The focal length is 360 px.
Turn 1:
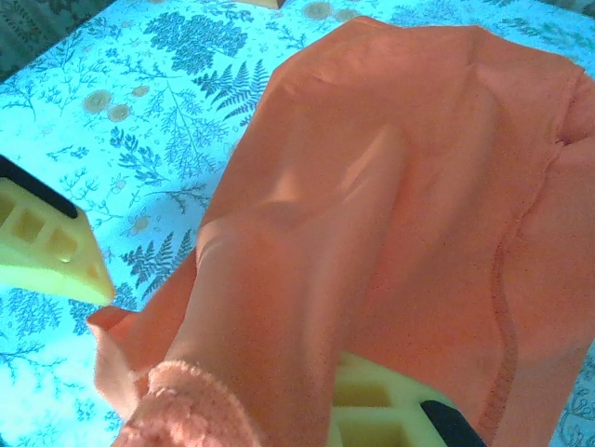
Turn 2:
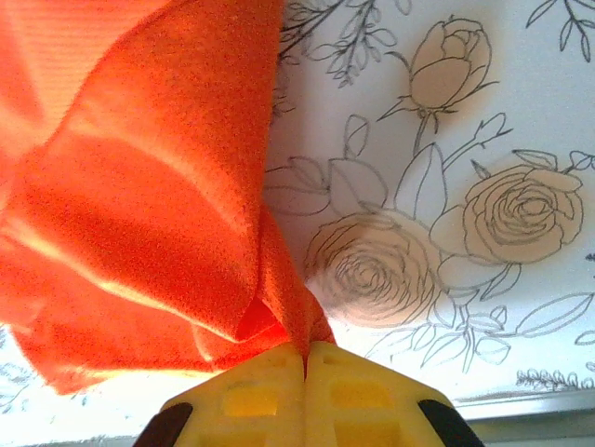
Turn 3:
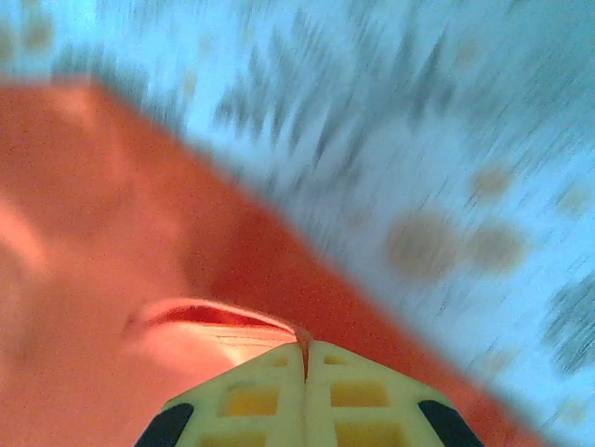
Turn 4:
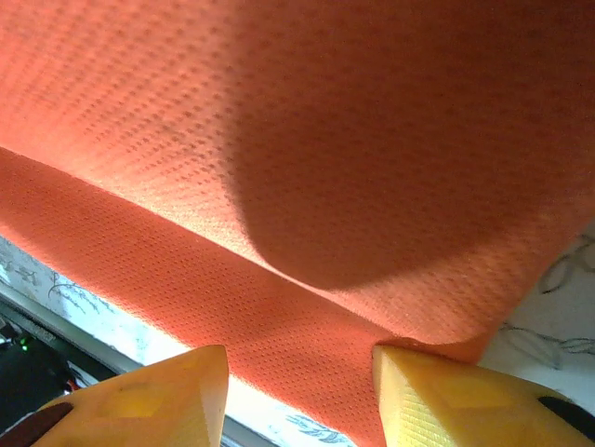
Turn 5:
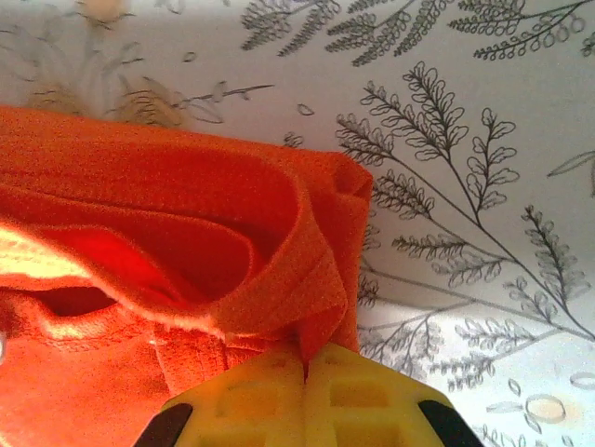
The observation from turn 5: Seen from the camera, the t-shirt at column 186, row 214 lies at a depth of 9.1cm.
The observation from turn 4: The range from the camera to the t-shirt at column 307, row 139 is 5.9cm.
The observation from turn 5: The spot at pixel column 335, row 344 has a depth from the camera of 8.8cm.
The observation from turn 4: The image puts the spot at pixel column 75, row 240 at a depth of 11.9cm.
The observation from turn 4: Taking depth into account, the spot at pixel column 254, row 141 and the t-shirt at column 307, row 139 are 0.9cm apart.
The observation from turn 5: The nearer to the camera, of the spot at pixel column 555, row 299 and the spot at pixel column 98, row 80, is the spot at pixel column 555, row 299.
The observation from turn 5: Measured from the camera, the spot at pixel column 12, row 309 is 10.6cm away.
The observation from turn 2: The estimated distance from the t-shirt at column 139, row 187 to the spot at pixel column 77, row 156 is 2.2cm.
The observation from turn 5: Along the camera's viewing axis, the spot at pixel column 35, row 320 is 10.5cm out.
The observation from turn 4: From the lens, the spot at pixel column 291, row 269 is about 8.1cm away.
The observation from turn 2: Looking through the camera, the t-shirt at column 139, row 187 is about 10.3cm away.
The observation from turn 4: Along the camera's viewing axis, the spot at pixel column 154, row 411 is 6.2cm out.
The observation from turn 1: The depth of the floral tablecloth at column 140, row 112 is 42.7cm.
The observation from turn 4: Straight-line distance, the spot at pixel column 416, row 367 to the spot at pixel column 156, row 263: 8.0cm.
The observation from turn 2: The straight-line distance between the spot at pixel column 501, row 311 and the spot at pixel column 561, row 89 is 5.7cm.
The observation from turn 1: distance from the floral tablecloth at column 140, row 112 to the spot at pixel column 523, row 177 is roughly 40.4cm
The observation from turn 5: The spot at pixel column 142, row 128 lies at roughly 10.3cm from the camera.
